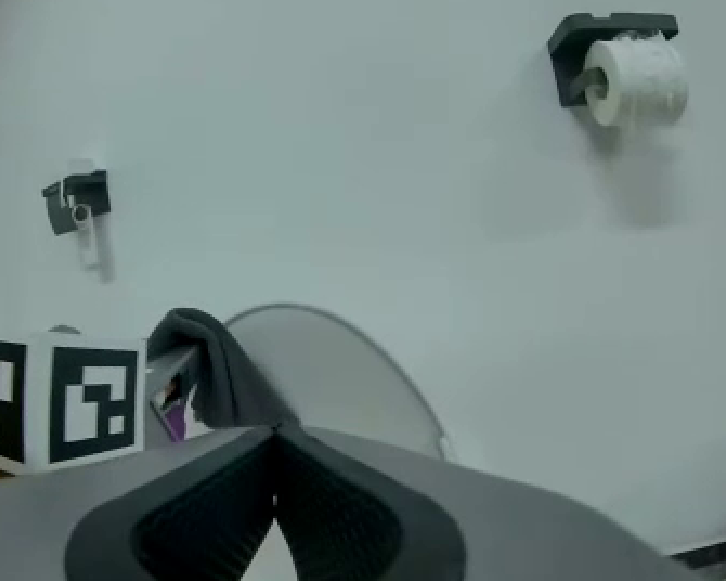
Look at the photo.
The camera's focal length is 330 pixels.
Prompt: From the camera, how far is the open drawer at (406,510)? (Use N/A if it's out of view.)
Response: N/A

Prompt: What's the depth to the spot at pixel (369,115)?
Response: 471 mm.

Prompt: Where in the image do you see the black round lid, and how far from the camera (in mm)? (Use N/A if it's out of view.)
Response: N/A

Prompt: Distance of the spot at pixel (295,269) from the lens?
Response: 566 mm.

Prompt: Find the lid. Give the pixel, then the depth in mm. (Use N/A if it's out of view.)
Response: (341,382), 281 mm

